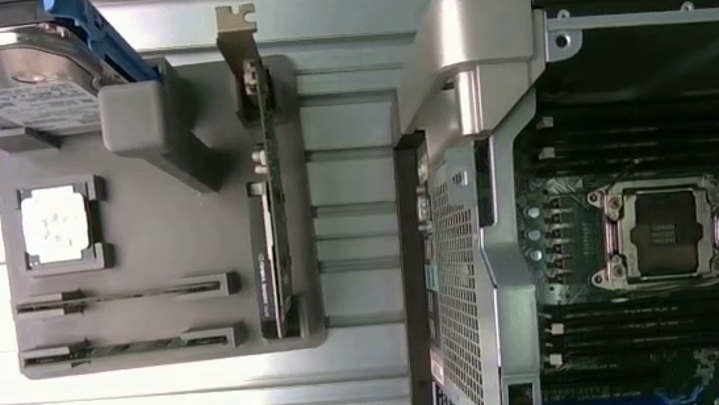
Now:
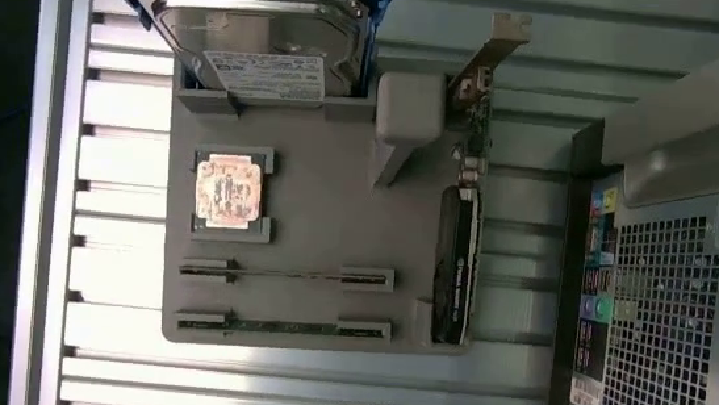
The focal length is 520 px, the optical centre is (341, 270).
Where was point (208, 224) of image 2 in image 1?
[42, 259]
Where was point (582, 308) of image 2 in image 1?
[427, 279]
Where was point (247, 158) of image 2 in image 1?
[68, 188]
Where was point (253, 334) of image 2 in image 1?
[104, 360]
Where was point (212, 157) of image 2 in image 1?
[34, 193]
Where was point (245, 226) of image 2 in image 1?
[78, 256]
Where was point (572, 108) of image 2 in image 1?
[390, 81]
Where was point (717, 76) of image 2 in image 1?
[426, 32]
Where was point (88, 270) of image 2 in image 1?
out of view
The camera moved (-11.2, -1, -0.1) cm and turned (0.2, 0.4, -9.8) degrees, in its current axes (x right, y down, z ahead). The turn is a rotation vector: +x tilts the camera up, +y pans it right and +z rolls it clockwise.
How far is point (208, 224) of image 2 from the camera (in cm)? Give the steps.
Match in image 1: (42, 259)
Lens distortion: small
With the camera's turn undone = (42, 259) rotated by (-0.2, -0.4, 9.8) degrees = (43, 210)
Disparity in x = 43 - 208 = -165 px
Pixels from centre = 43 - 341 = -298 px
Depth = (focal length * move right - pixels from centre * move ahead) / disparity = (520 * (-11.2) - (-298) * (-0.1)) / (-165) = (-5824 - 29.8) / (-165) = -5853.8 / (-165) = 35.5 cm
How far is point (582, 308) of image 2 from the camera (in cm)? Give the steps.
Match in image 1: (427, 279)
Lens distortion: small
With the camera's turn undone = (427, 279) rotated by (-0.2, -0.4, 9.8) degrees = (420, 295)
Disparity in x = 420 - 582 = -162 px
Pixels from centre = 420 - 341 = 79 px
Depth = (focal length * move right - pixels from centre * move ahead) / disparity = (520 * (-11.2) - 79 * (-0.1)) / (-162) = (-5824 - (-7.9)) / (-162) = -5816.1 / (-162) = 35.9 cm
